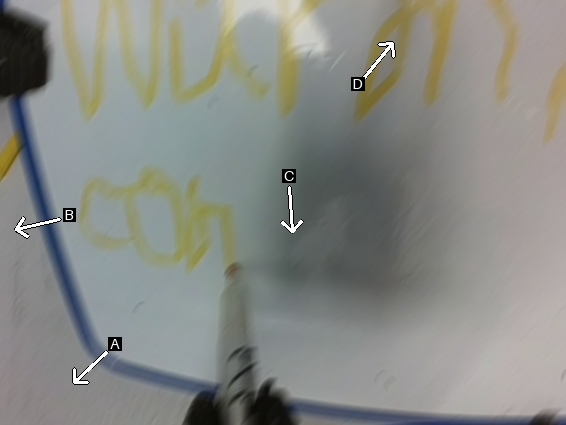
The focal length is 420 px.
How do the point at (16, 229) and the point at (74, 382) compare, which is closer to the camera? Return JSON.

{"result": "point at (74, 382)"}

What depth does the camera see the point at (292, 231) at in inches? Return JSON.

{"result_in": 5.3}

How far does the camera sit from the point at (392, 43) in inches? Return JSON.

{"result_in": 3.9}

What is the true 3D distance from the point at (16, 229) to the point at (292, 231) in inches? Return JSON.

{"result_in": 9.2}

